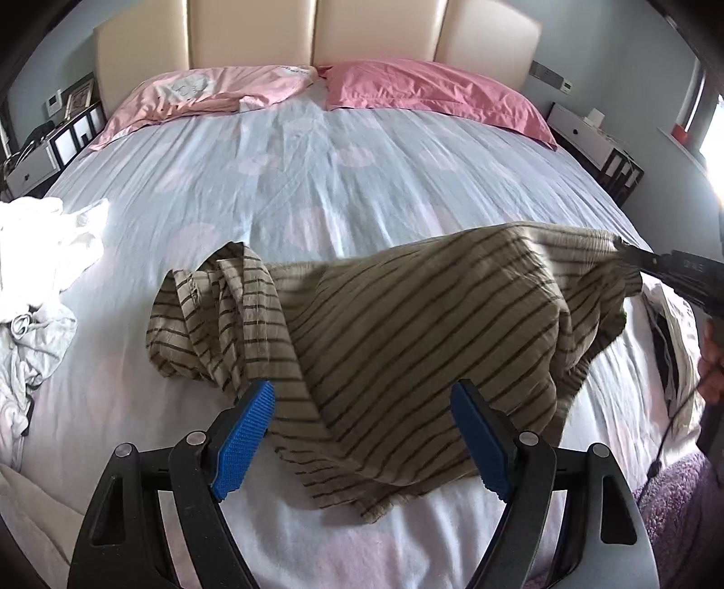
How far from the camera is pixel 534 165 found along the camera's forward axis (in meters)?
0.503

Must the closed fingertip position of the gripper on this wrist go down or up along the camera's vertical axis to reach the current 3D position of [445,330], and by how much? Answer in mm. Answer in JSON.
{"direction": "up", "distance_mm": 22}

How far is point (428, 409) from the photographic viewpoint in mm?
139

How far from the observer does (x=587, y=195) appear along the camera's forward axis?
0.490 meters

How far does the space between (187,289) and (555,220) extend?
522 millimetres

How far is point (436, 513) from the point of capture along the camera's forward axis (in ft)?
0.535

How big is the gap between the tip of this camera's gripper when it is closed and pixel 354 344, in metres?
0.025

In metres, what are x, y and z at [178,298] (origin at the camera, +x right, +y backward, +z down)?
(-0.126, -0.163, -0.004)

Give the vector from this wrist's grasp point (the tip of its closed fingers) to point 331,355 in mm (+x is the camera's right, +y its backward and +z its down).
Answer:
(-16, -25, -6)

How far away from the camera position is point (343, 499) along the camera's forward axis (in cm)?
15.5

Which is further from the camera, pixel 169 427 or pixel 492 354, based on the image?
pixel 169 427

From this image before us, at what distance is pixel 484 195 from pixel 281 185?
303mm

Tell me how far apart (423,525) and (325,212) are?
329mm

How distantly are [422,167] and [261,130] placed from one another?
31.6 centimetres

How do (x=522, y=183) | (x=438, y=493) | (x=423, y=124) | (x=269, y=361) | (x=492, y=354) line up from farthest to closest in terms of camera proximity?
(x=423, y=124)
(x=522, y=183)
(x=438, y=493)
(x=269, y=361)
(x=492, y=354)

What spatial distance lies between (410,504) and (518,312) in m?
0.158

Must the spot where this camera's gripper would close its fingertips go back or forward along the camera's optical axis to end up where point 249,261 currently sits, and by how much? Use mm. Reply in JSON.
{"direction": "forward", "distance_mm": 47}

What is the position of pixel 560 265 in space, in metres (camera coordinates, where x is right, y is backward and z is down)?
(0.119, -0.134, -0.024)

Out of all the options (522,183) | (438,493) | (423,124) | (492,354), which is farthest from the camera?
(423,124)

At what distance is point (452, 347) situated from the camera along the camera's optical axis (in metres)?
0.134

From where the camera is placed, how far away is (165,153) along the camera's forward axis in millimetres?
388

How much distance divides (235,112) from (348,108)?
272 mm

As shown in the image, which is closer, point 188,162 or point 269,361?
point 269,361

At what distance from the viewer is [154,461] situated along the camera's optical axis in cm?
5.5

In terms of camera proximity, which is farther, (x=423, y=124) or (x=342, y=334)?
(x=423, y=124)

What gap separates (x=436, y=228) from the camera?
0.319m

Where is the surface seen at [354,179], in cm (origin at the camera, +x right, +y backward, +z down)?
(-1.0, -35.9, -17.4)
